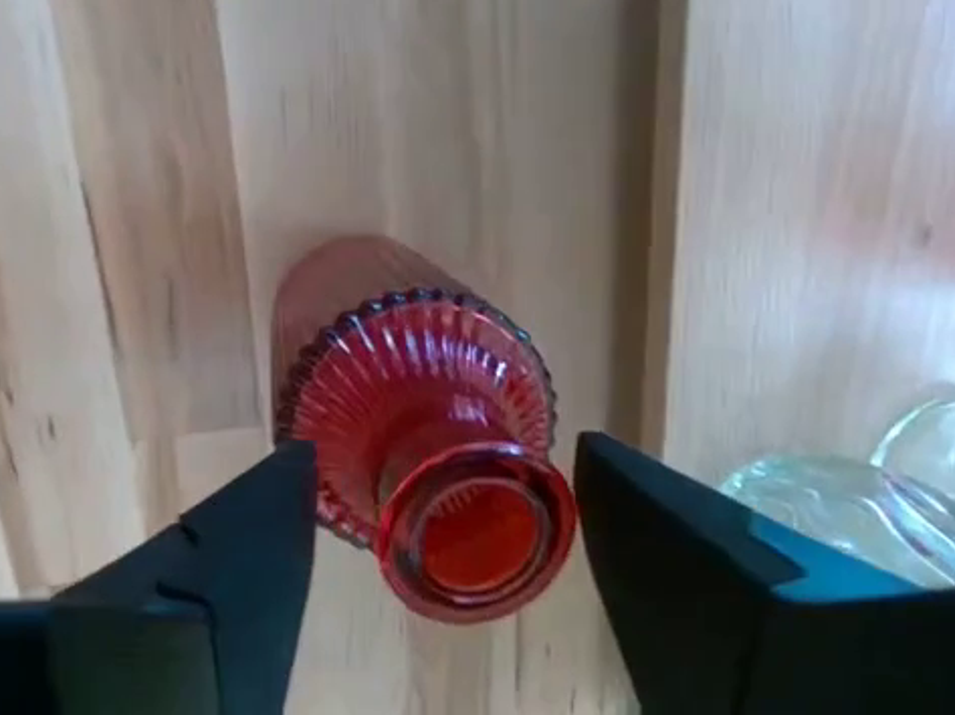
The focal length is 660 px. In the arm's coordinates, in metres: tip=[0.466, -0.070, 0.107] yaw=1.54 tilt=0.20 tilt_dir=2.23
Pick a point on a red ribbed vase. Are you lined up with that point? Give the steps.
Red ribbed vase: at (414, 372)
Going straight down, the gripper lands at: (450, 463)
Offset right in the image ≈ -0.004 m
Offset up in the image ≈ 0.013 m
Image right, in the arm's axes = (cos(yaw), sin(yaw)) = (cos(1.54), sin(1.54)) = (0.031, 1.000)
Image up, in the arm's axes = (-sin(yaw), cos(yaw)) = (-1.000, 0.031)
Move = offset right × image right + offset up × image up = -0.004 × (0.031, 1.000) + 0.013 × (-1.000, 0.031) = (-0.013, -0.004) m
Target = tip + move = (0.466, -0.070) + (-0.013, -0.004) = (0.453, -0.074) m
Length of the move = √((-0.013)² + (-0.004)²) = 0.014 m
Lined up (within 0.02 m)? 0.014 < 0.02, so yes
